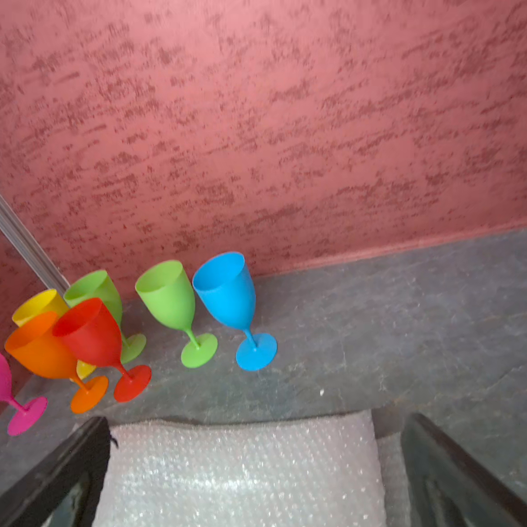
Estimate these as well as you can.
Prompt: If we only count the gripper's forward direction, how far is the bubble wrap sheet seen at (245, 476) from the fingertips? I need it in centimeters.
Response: I'd say 14.4 centimeters.

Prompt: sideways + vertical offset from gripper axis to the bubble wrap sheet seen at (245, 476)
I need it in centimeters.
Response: Go 0.8 centimeters left and 26.7 centimeters down.

